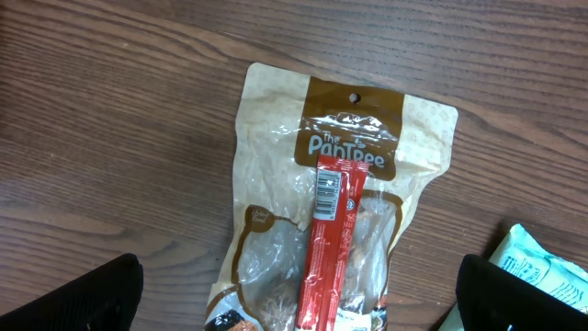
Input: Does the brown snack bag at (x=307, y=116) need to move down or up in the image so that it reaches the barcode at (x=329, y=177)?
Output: down
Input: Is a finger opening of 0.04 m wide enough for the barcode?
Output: yes
